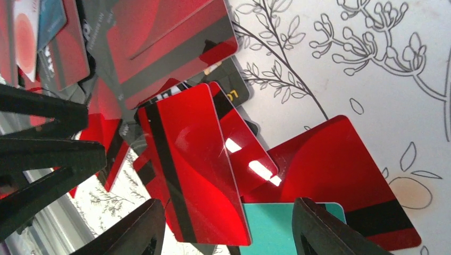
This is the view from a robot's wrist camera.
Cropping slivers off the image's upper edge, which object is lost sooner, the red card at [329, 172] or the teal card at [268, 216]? the red card
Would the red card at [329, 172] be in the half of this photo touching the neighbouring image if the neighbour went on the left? no
